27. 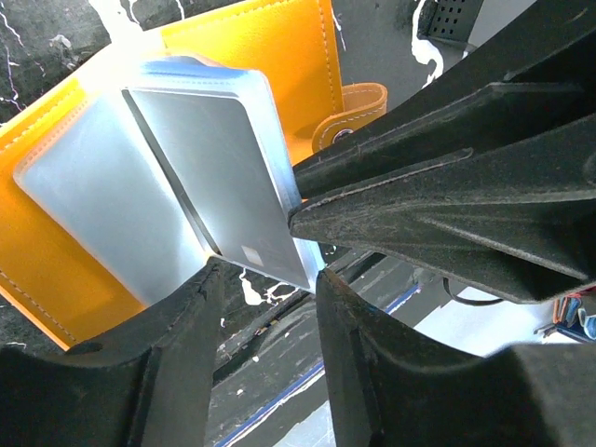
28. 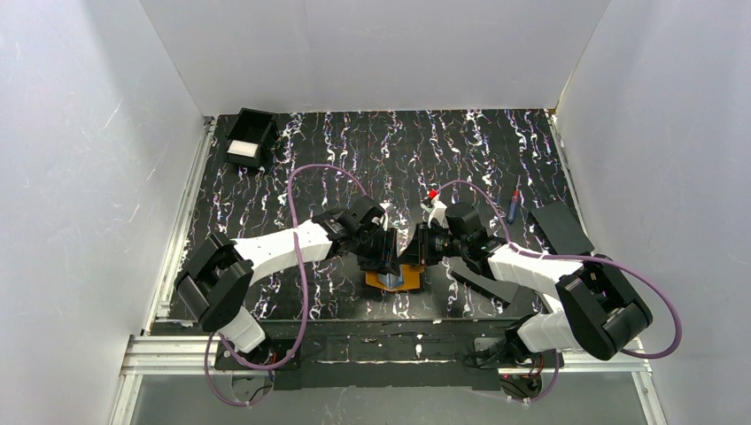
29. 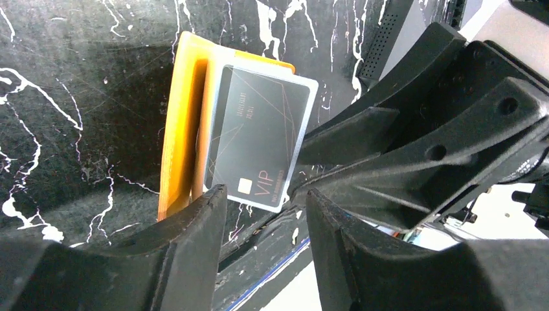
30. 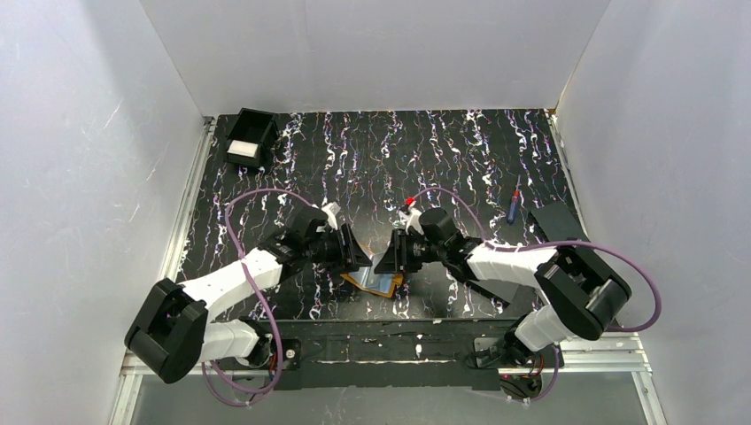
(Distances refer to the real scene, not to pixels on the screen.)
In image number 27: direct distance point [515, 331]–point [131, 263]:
649 mm
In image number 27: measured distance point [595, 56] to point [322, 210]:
70 mm
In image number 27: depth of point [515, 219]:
110 mm
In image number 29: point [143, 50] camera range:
146 mm
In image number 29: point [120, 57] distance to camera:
139 mm
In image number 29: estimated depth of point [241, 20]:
182 mm
